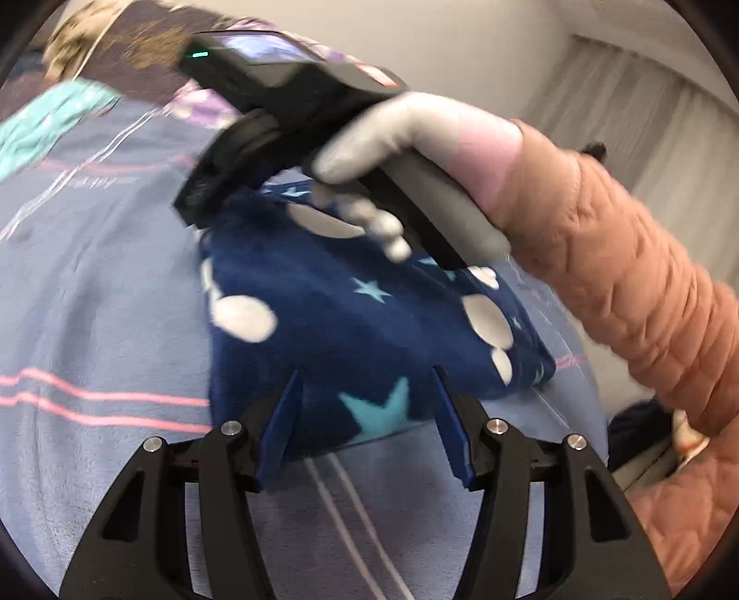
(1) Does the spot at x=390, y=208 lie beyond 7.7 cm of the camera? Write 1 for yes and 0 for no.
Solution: 1
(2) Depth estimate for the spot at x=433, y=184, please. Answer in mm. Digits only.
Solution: 115
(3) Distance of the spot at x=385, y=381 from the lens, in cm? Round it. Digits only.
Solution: 13
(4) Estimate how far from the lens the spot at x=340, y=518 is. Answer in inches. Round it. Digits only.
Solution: 4
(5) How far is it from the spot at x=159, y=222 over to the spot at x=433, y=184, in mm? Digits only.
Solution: 215
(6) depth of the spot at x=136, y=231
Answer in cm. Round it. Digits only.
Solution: 16
